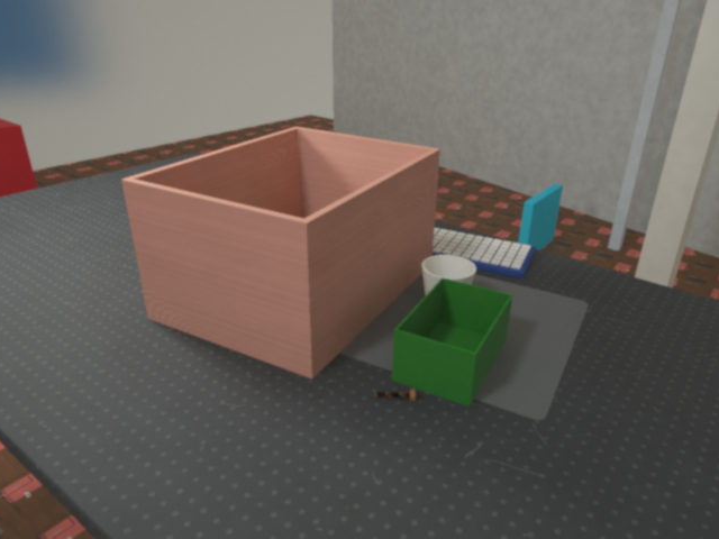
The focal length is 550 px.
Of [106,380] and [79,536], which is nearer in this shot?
[106,380]

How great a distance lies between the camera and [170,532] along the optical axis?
1.719 ft

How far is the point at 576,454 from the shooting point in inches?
23.91

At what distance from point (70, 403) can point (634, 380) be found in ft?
2.367

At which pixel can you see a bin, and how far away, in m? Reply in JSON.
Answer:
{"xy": [455, 326], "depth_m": 0.837}

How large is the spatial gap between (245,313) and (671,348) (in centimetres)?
61.7

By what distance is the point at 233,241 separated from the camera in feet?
2.300

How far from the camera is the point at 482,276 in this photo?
0.993 m

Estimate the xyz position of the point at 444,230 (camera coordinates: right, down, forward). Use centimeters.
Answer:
(17.7, -8.1, 114.3)

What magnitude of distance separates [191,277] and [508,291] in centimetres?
52.0

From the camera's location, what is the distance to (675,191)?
1.975 m

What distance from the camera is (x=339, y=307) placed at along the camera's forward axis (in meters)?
0.749

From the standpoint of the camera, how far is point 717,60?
69.32 inches

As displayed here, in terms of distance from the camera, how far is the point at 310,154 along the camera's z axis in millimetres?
1069

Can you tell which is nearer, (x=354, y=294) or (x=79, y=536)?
(x=354, y=294)

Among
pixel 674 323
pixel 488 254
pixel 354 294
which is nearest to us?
pixel 354 294

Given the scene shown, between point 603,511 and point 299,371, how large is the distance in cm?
39.3

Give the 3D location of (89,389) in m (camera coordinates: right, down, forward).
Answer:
(-0.339, 0.150, 0.711)
